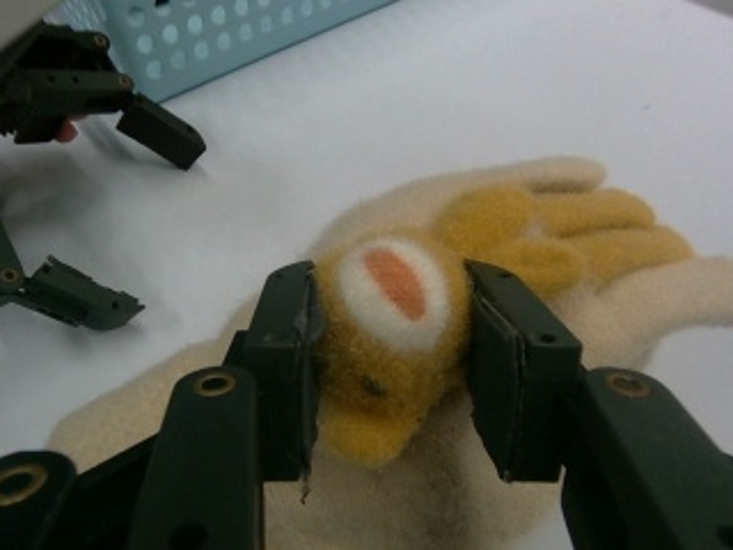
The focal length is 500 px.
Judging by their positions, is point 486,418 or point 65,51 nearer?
point 486,418

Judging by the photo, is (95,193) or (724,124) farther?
(724,124)

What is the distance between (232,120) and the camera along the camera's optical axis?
285 mm

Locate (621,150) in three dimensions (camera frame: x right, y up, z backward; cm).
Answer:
(13.9, 6.8, -27.6)

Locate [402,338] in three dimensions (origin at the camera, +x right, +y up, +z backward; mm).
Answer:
(6, -11, -84)

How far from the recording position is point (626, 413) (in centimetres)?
6.4

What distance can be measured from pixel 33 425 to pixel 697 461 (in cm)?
21.2

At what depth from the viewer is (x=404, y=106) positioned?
29.5 centimetres

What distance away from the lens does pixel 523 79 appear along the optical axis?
1.022ft

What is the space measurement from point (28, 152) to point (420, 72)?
23.4cm

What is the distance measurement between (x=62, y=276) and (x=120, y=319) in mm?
27

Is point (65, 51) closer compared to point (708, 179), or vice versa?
point (65, 51)

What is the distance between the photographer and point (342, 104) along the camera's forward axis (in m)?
0.295

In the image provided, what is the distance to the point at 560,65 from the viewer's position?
1.051ft

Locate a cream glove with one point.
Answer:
(715, 289)

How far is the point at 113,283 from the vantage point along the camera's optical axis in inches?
8.74

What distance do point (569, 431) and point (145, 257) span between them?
0.209 m

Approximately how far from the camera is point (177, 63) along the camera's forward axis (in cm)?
27.8

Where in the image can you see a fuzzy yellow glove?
(550,230)
